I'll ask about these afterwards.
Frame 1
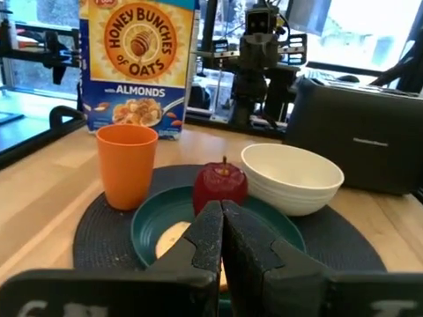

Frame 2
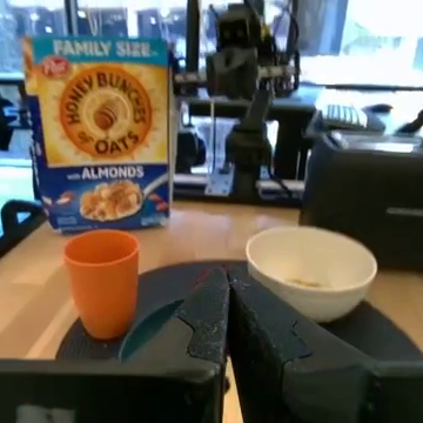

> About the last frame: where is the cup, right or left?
left
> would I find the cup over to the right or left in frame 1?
left
